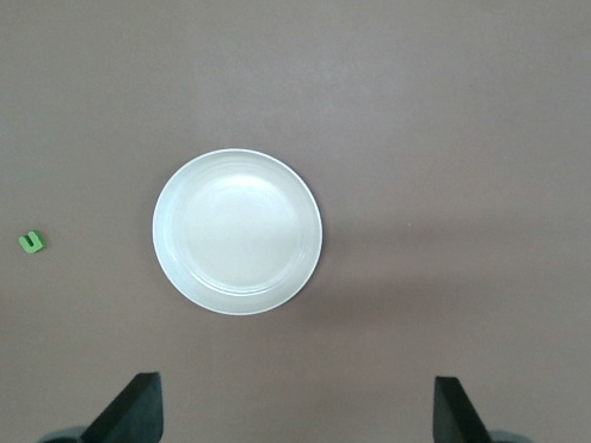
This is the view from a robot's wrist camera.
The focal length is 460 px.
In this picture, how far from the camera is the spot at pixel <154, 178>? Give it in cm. About 57.2 centimetres from the camera.
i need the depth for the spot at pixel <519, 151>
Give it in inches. Estimated at 20.7 inches.
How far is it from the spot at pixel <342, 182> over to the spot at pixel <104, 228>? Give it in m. That's roughly 0.298 metres.
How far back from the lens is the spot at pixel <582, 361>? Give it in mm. Roughly 554 millimetres.
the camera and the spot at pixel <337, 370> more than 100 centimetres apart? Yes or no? No.
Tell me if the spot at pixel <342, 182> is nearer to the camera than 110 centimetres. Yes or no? Yes.
